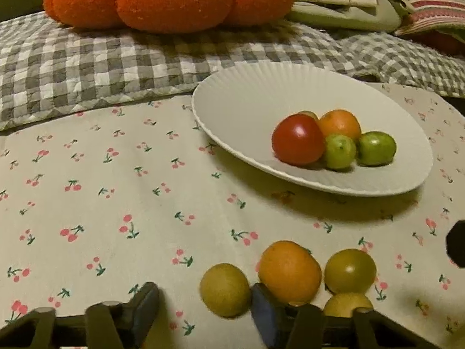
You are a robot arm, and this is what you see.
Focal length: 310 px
- Before I pick it up, is the yellow-green fruit at <224, 290> wider than 0.06 m? (Y/N)
- N.
- What's the distance to the yellow-green fruit at <224, 290> from the camera position?
- 0.148 m.
